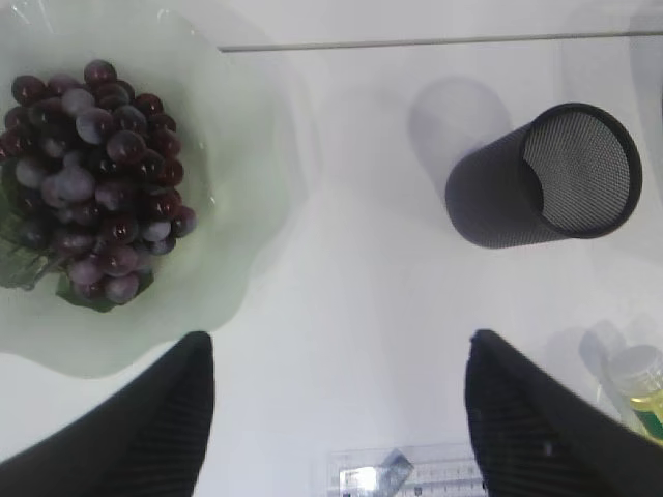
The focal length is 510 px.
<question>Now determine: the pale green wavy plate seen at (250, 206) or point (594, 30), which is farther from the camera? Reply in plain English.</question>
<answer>Point (594, 30) is more distant.</answer>
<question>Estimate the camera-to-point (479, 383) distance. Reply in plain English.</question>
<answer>I'd say 110 millimeters.</answer>
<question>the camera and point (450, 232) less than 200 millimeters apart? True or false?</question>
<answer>False.</answer>
